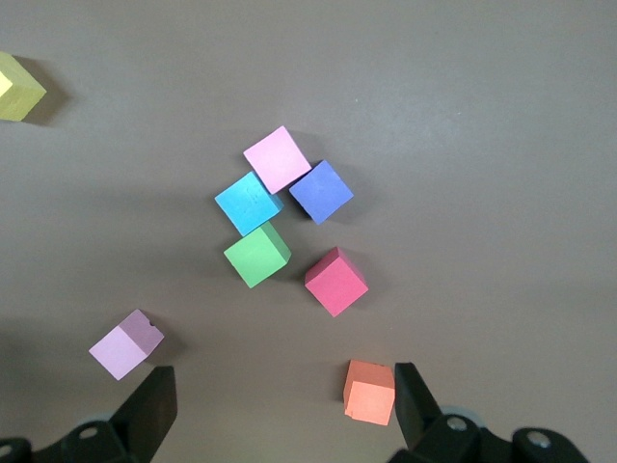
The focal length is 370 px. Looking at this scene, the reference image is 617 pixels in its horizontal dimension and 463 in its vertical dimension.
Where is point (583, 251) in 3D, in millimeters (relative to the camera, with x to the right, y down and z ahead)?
(386, 26, 522)

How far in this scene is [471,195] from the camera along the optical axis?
512 millimetres

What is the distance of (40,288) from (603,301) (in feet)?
2.734

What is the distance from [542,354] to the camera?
555 millimetres

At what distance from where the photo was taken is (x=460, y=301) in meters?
0.543

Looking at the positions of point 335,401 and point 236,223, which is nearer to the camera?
point 236,223

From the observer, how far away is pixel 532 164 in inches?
19.74

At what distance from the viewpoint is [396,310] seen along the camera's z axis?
0.549 metres

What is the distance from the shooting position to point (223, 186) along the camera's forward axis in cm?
52.4

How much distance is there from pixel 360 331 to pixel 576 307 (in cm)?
31.6

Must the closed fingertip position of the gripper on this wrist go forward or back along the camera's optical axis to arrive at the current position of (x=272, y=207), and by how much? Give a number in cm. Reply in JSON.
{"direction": "forward", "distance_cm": 30.6}

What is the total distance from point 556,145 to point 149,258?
59.0 cm

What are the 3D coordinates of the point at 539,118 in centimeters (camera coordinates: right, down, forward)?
(30.3, -15.2, 49.0)

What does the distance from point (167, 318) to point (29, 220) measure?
24.5 cm

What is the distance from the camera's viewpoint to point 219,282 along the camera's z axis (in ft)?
1.808

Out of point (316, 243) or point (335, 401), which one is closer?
point (316, 243)

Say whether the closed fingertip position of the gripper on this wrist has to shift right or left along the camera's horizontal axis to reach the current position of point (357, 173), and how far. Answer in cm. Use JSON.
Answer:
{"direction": "right", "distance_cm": 7.5}

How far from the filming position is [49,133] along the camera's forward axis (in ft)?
1.691

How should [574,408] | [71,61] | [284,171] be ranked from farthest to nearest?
[574,408]
[71,61]
[284,171]

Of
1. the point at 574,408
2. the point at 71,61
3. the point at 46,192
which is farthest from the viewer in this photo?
the point at 574,408

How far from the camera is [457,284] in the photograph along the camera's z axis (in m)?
0.538

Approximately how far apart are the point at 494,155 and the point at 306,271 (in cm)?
30.3

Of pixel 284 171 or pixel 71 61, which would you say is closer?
pixel 284 171

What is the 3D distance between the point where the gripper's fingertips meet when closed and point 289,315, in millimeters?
399

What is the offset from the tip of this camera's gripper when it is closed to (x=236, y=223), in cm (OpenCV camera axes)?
(-8.3, -7.2, 31.2)

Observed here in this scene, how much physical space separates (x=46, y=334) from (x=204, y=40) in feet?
1.644

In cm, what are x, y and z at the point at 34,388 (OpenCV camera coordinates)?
(-44.5, 25.0, 59.5)
